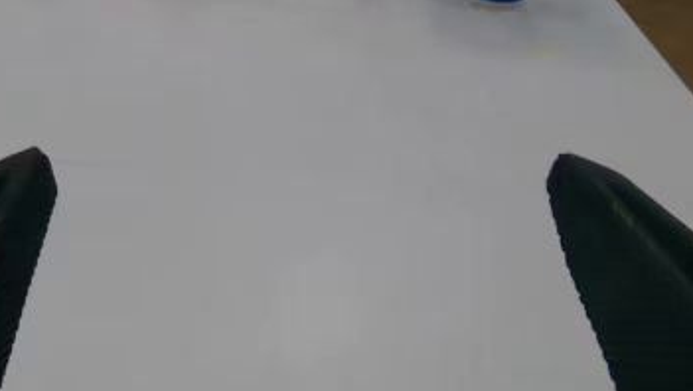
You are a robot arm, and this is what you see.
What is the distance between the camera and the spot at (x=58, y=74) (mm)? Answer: Approximately 364 millimetres.
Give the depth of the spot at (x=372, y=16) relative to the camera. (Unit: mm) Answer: The spot at (x=372, y=16) sits about 474 millimetres away.
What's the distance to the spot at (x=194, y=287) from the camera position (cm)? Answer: Around 27.2 centimetres.
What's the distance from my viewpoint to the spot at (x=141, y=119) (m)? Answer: The camera is 0.347 metres from the spot at (x=141, y=119).
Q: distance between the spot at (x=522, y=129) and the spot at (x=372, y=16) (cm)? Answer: Roughly 14.5 centimetres.
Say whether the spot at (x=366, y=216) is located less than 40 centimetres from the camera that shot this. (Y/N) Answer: Y
